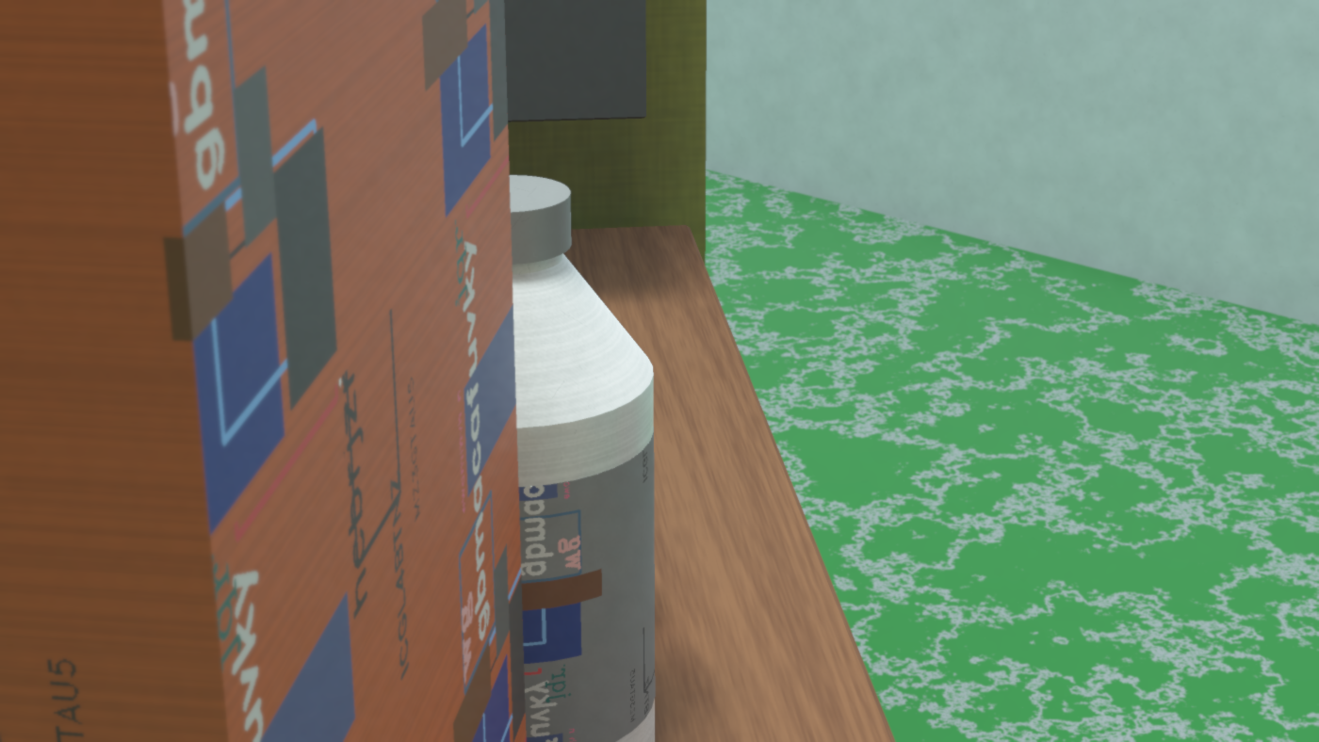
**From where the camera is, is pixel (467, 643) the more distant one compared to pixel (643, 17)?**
no

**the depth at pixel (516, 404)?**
approx. 20.1 inches

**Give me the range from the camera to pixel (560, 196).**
approx. 20.6 inches

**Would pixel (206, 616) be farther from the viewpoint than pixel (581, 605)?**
no

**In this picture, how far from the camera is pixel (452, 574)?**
approx. 17.0 inches

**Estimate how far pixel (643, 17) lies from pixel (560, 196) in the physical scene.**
approx. 12.1 inches

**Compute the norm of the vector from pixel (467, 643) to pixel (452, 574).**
approx. 0.9 inches

